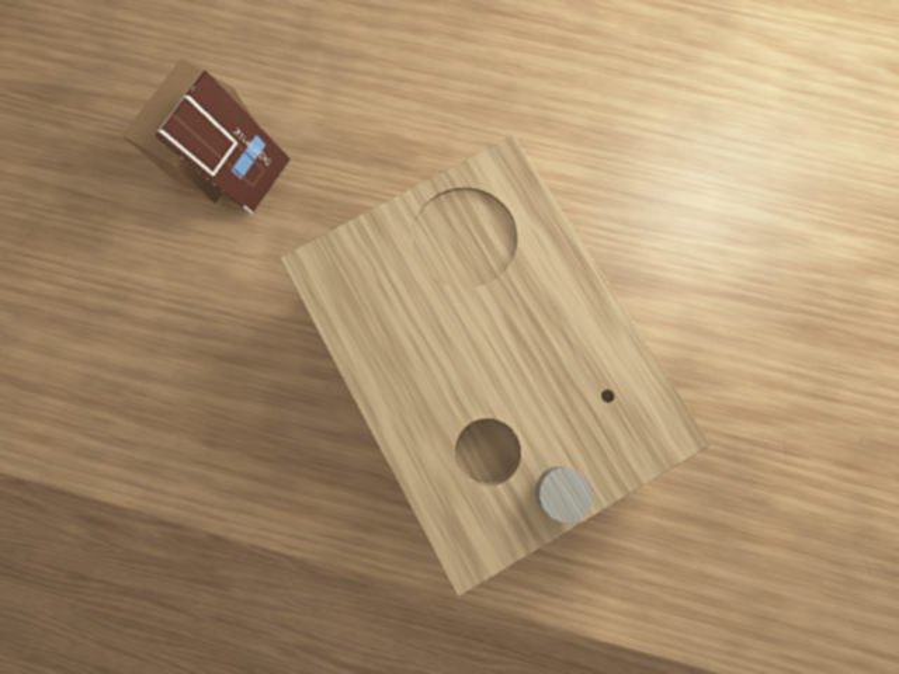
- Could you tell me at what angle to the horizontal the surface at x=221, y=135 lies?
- 65°.
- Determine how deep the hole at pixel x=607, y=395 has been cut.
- 0.8 cm.
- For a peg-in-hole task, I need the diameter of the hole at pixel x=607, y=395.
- 0.7 cm.
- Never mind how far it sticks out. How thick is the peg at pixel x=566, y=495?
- 2.4 cm.
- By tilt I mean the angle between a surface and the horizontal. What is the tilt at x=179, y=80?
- 0°.
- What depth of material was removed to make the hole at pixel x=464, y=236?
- 0.3 cm.
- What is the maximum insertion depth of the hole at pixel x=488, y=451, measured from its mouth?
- 1.6 cm.
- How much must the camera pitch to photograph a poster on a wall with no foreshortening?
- 80°.
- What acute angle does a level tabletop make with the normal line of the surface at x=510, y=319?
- 90°.
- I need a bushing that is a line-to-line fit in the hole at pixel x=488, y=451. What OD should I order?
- 3.2 cm.
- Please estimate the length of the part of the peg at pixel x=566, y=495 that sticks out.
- 1.2 cm.
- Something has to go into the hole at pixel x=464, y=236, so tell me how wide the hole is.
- 5.5 cm.
